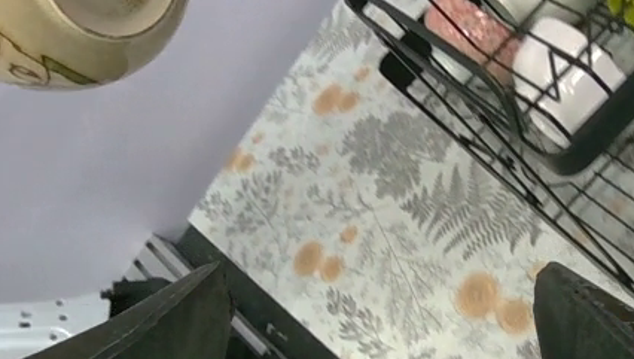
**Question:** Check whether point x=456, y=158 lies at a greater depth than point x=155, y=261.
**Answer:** Nope

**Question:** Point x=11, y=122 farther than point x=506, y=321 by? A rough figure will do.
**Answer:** Around 31 cm

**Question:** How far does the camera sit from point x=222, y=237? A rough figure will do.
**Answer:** Around 81 cm

